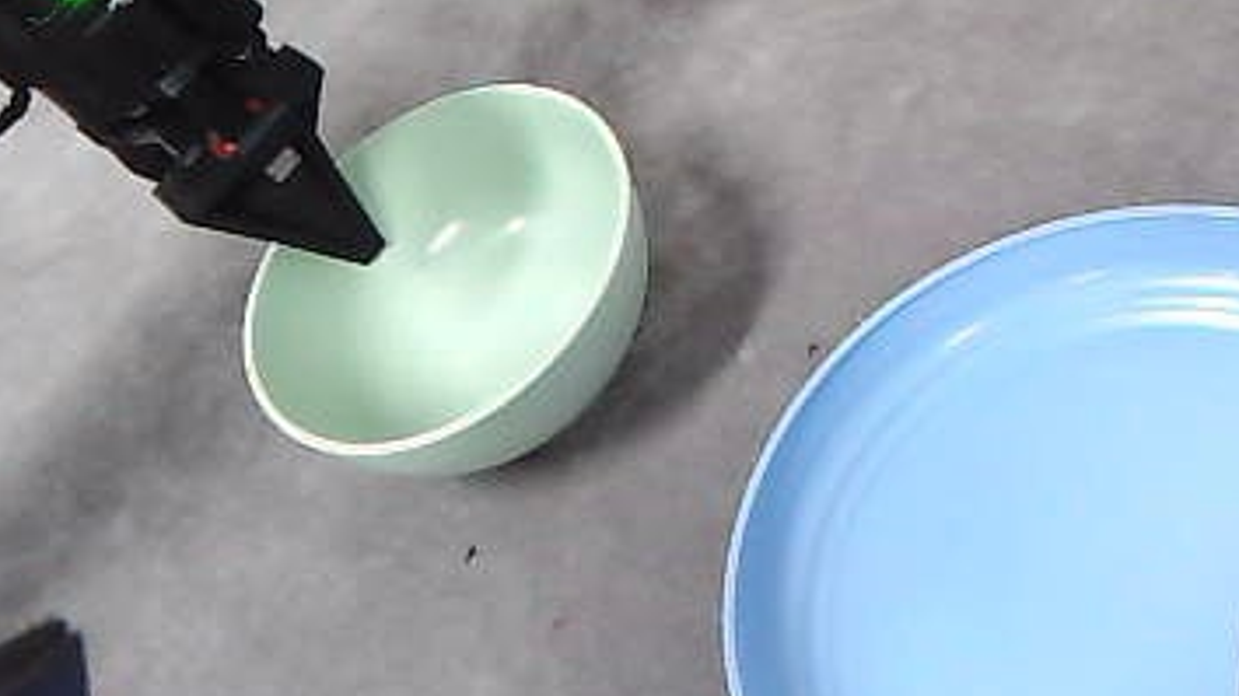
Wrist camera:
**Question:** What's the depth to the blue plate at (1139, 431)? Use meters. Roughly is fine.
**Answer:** The depth of the blue plate at (1139, 431) is 0.40 meters.

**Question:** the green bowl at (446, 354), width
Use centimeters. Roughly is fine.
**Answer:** Side to side, the width of the green bowl at (446, 354) is about 13 centimeters.

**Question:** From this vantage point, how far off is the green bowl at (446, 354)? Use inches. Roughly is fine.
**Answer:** The green bowl at (446, 354) appears at a camera distance of 20 inches.

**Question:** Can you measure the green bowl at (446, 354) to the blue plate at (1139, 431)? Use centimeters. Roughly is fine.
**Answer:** The green bowl at (446, 354) and the blue plate at (1139, 431) sit about 22 centimeters from each other.

